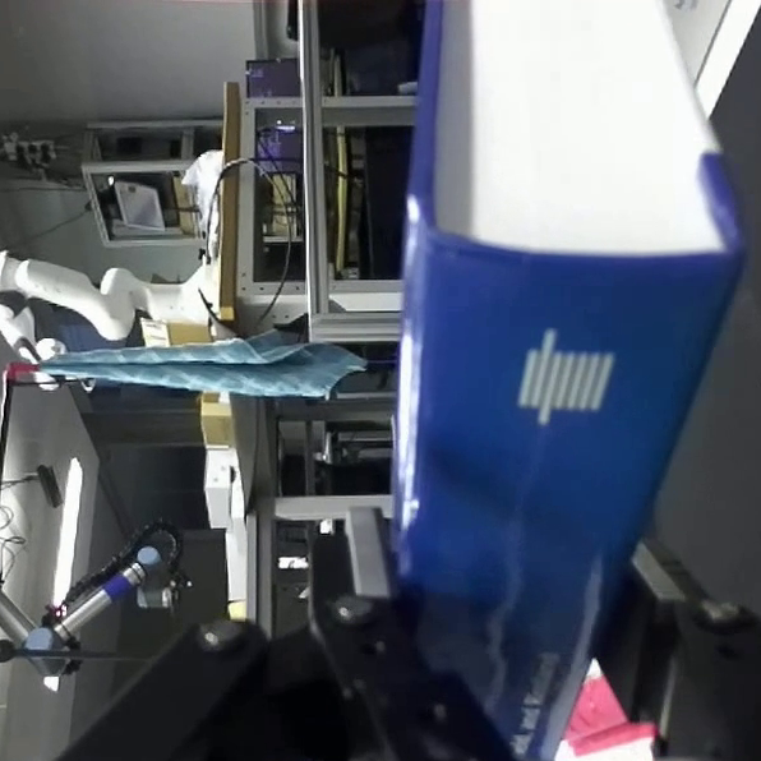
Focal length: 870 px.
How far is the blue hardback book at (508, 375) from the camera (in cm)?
10.0
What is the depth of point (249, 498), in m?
3.447
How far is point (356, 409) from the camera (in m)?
5.052
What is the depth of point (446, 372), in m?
0.103
